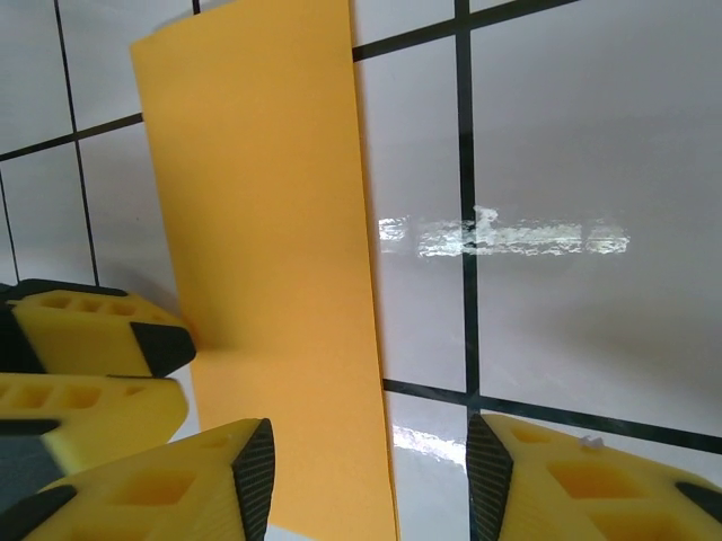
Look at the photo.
**Could you figure out which of pixel (505, 383) and pixel (302, 520) is farther away?**
pixel (302, 520)

**Tell me the distance from the viewpoint to pixel (175, 299).**
roughly 0.20 metres

**So how far away from us is pixel (379, 162) in this picture?**
roughly 0.13 metres

**From the camera's point of view, is pixel (260, 159) more than 0.09 metres away?**
yes

**Estimate how far from the lens pixel (534, 127) is.**
roughly 0.11 metres

**Please compute the straight-line distance between pixel (676, 91) and pixel (302, 520).**
roughly 0.18 metres

**Calculate the distance from pixel (175, 299) to pixel (534, 127).**
roughly 0.16 metres

